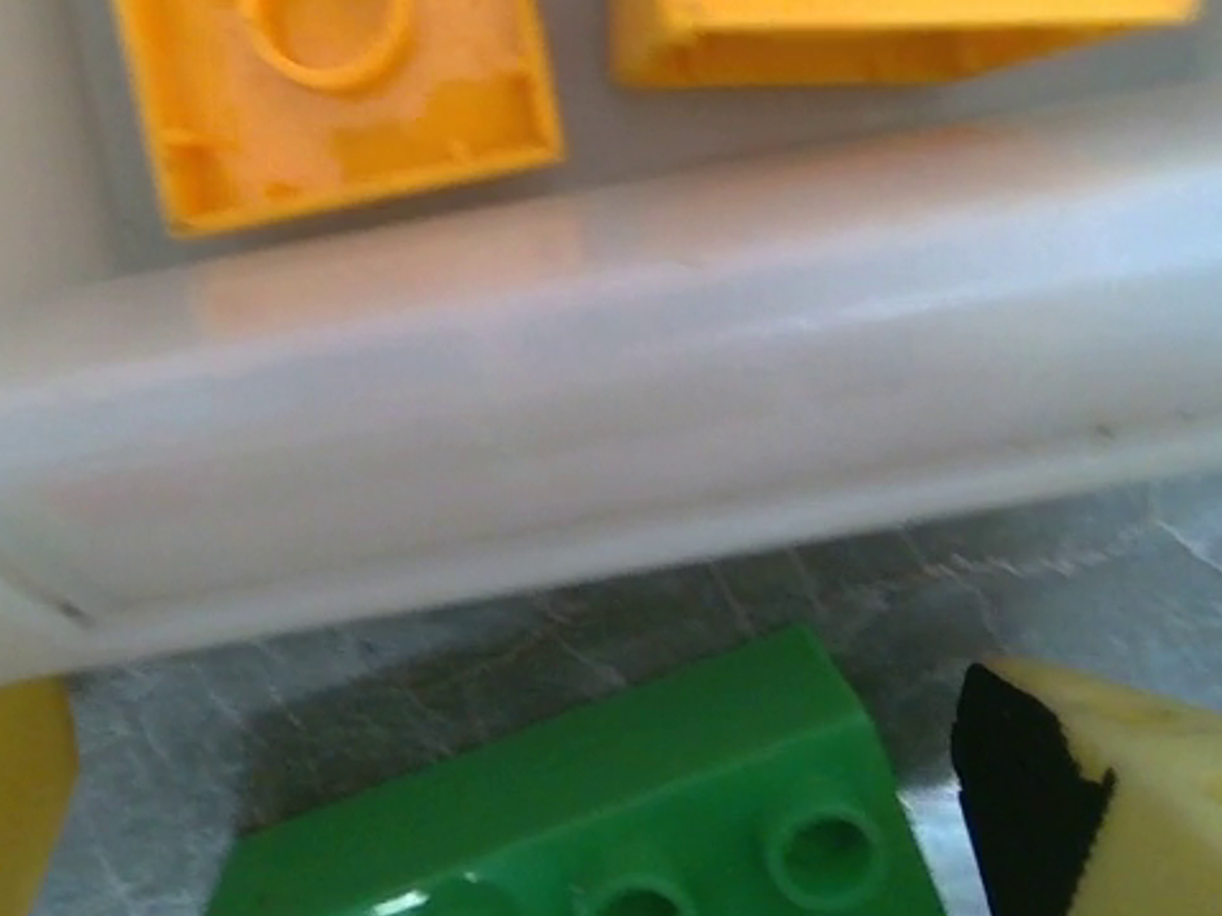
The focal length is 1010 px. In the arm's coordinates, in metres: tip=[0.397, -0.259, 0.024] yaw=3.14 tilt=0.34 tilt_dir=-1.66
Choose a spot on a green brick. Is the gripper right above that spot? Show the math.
Green brick: at (628, 843)
Spot straight below the gripper: (496, 678)
Error right in the picture ≈ 0.011 m
Error up in the picture ≈ -0.005 m
Picture right, in the arm's axes = (cos(yaw), sin(yaw)) = (cos(3.14), sin(3.14)) = (-1.000, 0.002)
Picture up, in the arm's axes = (-sin(yaw), cos(yaw)) = (-0.002, -1.000)
Move = error right * picture right + error up * picture up = 0.011 * (-1.000, 0.002) + (-0.005) * (-0.002, -1.000) = (-0.011, 0.005) m
New position = tip + move = (0.397, -0.259) + (-0.011, 0.005) = (0.386, -0.254) m
Distance to move = sqrt((-0.011)^2 + 0.005^2) = 0.012 m
Lined up (within 0.02 m)? 0.012 < 0.02, so yes
